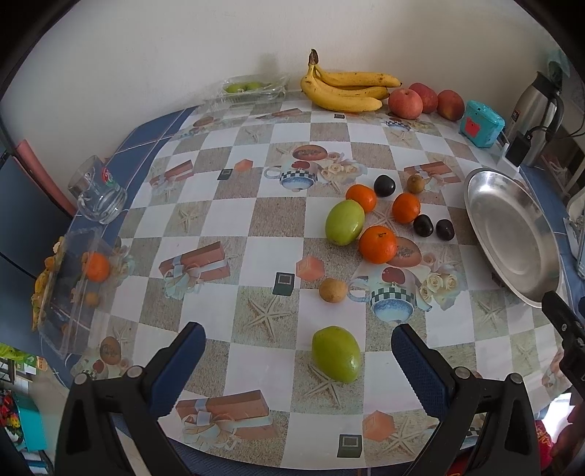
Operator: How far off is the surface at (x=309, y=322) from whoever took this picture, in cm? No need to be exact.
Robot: ~21cm
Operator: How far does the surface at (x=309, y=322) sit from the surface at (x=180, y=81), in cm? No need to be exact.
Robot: ~67cm
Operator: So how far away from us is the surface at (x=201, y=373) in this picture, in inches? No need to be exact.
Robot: ~8in
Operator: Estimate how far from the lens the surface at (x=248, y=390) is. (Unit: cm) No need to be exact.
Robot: ~18cm
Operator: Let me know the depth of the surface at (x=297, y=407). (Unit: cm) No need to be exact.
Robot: ~17cm
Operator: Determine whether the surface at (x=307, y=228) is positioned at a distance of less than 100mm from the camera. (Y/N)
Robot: N
